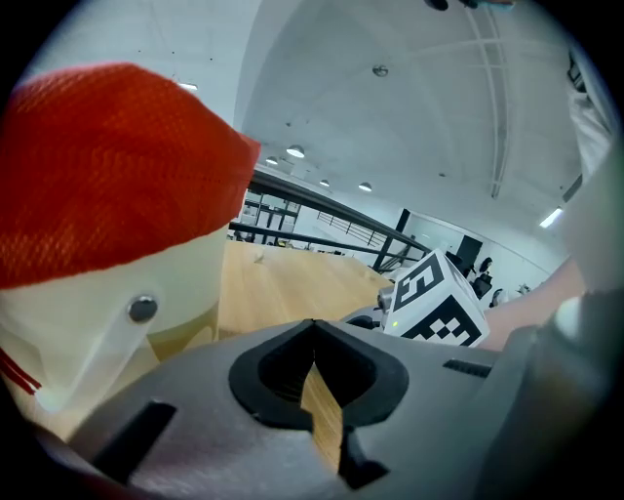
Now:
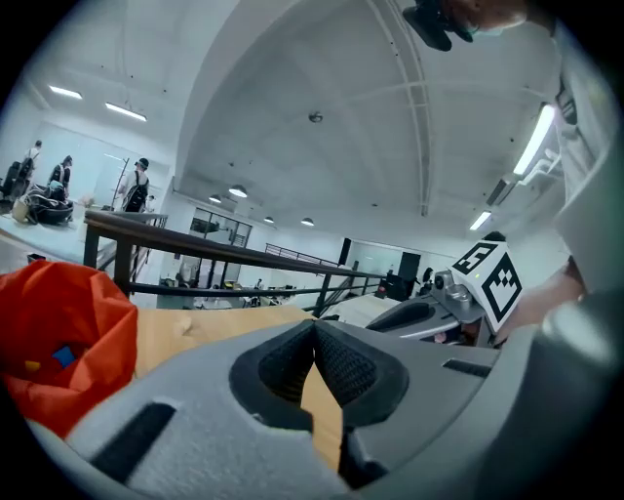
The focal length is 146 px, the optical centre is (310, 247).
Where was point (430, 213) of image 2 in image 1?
[501, 195]
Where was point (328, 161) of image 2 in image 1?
[392, 121]
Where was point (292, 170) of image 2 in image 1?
[351, 129]
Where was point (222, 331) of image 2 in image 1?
[292, 265]
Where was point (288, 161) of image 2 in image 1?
[347, 120]
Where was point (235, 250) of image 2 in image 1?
[307, 192]
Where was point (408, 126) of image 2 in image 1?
[482, 90]
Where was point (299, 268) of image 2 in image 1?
[364, 222]
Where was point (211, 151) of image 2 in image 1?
[266, 113]
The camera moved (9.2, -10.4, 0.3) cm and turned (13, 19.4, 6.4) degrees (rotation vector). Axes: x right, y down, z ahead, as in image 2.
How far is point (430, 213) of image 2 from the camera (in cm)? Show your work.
In image 1: (501, 195)
Lens distortion: too large to triangulate
Depth by eye ≈ 412.4 cm
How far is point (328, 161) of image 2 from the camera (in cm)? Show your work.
In image 1: (392, 121)
Lens distortion: too large to triangulate
Depth by eye ≈ 340.9 cm
